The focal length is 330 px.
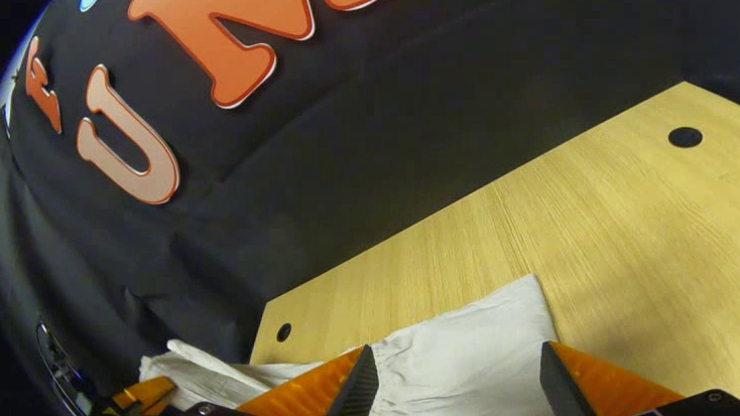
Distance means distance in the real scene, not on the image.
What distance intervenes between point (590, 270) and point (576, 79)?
31.1 centimetres

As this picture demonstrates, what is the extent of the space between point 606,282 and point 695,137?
0.305m

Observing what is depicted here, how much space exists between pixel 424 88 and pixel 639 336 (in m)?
0.410

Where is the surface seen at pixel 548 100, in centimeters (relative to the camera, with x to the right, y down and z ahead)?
(25.2, -18.4, 39.3)

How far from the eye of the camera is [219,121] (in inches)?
16.60

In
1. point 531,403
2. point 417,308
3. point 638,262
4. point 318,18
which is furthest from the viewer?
point 417,308

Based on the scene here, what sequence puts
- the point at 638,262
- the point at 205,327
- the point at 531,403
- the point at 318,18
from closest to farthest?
1. the point at 531,403
2. the point at 638,262
3. the point at 318,18
4. the point at 205,327

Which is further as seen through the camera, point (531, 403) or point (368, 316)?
point (368, 316)

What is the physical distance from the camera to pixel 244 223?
0.588m

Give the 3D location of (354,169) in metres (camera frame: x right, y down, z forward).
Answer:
(-0.025, -0.066, 0.495)

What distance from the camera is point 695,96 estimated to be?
0.303 meters

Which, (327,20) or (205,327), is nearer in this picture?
(327,20)

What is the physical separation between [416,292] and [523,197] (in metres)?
0.237

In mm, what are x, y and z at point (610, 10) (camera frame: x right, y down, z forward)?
(297, -316, 263)

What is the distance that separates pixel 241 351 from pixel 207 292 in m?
0.254

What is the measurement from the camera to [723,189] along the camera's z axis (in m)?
0.202

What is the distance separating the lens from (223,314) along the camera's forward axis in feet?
2.645

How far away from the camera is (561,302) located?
0.951ft

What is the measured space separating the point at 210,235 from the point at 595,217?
68.4 cm

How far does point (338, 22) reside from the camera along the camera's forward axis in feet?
1.051

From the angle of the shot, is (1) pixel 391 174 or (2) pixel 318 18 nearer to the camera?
(2) pixel 318 18

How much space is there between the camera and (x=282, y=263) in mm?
687

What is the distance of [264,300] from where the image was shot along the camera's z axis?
80.6 centimetres
